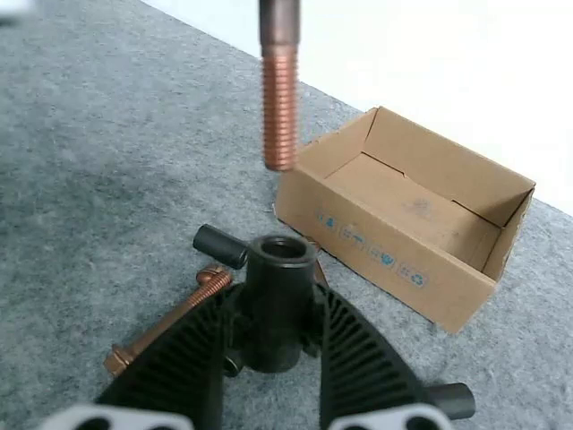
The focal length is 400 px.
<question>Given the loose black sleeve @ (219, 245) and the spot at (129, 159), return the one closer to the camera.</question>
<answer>It's the loose black sleeve @ (219, 245).</answer>
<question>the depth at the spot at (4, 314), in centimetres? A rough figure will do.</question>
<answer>20 centimetres.</answer>
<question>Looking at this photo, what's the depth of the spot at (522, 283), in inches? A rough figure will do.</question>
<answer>Looks like 12 inches.</answer>
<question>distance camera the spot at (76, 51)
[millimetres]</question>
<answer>The camera is 432 millimetres from the spot at (76, 51).</answer>
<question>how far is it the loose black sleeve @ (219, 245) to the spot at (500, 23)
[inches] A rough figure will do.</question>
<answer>~13 inches</answer>
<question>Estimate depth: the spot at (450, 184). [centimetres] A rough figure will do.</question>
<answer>It's roughly 36 centimetres from the lens.</answer>
